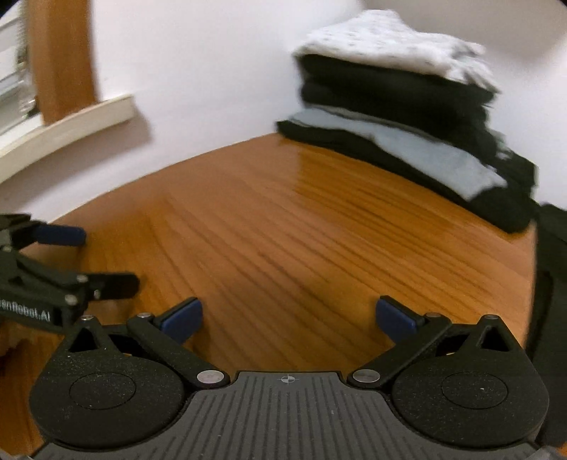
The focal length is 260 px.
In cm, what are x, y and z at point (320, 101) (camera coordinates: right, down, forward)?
(5.0, -22.1, 39.6)

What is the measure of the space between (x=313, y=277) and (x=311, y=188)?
4.67 inches

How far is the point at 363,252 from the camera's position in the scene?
18.8 centimetres

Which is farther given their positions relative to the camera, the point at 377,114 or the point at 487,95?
the point at 377,114

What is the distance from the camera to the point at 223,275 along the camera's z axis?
0.17 m

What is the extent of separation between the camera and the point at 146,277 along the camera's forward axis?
16.6 centimetres

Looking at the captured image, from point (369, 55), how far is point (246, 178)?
21.3cm

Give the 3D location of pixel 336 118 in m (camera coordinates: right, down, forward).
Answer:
(0.070, -0.174, 0.367)

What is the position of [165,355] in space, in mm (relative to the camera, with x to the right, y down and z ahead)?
(-34, 33, 62)

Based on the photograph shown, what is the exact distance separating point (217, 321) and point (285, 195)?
0.14m

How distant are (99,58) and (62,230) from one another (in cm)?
19.0

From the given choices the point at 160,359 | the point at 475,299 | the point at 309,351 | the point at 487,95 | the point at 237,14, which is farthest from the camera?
the point at 237,14

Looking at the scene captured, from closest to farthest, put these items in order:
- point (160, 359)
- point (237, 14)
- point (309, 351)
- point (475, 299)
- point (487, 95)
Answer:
point (160, 359) → point (309, 351) → point (475, 299) → point (487, 95) → point (237, 14)

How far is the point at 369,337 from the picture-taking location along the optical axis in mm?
134

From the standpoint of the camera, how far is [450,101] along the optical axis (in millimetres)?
228

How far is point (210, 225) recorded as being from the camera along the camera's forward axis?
0.21 m

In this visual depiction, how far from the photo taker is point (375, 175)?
0.947 feet

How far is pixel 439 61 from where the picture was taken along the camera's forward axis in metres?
0.20

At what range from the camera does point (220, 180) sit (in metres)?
0.28

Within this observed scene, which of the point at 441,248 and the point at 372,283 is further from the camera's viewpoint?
the point at 441,248

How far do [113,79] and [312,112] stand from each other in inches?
11.97

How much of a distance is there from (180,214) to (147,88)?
0.559 feet

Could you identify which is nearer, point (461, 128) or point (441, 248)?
point (441, 248)
